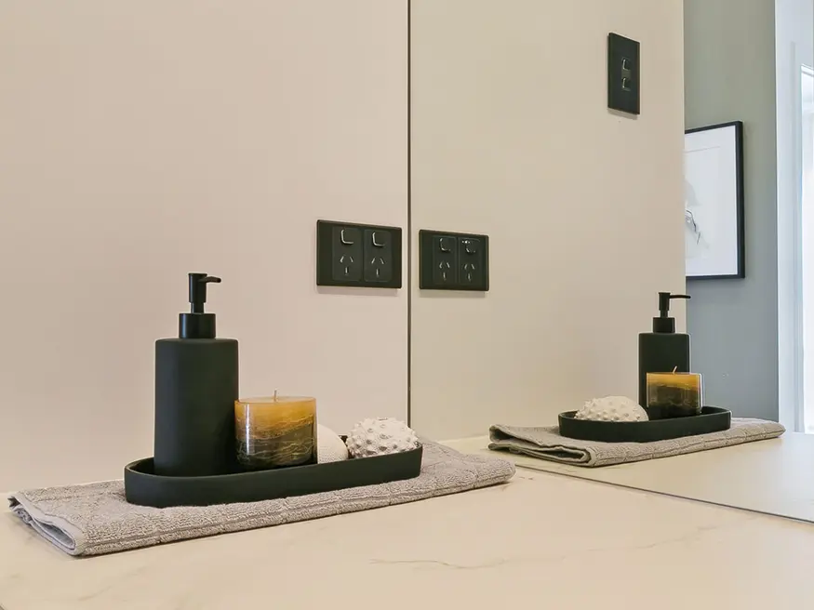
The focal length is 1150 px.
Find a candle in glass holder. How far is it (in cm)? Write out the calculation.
Location: (275, 431)
Endpoints: (235, 434), (315, 428)
Size in pixels = sqrt((315 - 235)^2 + (434 - 428)^2) = 80 px
Actual size: about 7.7 cm
Depth = focal length * actual size / size in pixels = 1150 * 7.7 / 80 = 110.7 cm
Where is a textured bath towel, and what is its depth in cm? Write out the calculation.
Location: (150, 527)
Endpoints: (23, 520), (511, 475)
Size in pixels = sqrt((511 - 23)^2 + (520 - 475)^2) = 490 px
Actual size: about 45.2 cm
Depth = focal length * actual size / size in pixels = 1150 * 45.2 / 490 = 106.1 cm
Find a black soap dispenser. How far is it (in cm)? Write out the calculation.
Location: (194, 394)
Endpoints: (193, 474), (198, 273)
Size in pixels = sqrt((198 - 193)^2 + (474 - 273)^2) = 201 px
Actual size: about 19.2 cm
Depth = focal length * actual size / size in pixels = 1150 * 19.2 / 201 = 109.9 cm
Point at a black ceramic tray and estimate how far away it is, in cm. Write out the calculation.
Location: (264, 481)
Endpoints: (125, 492), (420, 467)
Size in pixels = sqrt((420 - 125)^2 + (492 - 467)^2) = 296 px
Actual size: about 28.3 cm
Depth = focal length * actual size / size in pixels = 1150 * 28.3 / 296 = 109.9 cm
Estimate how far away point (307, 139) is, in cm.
145.3
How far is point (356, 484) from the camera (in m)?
1.16
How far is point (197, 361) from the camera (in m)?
1.10
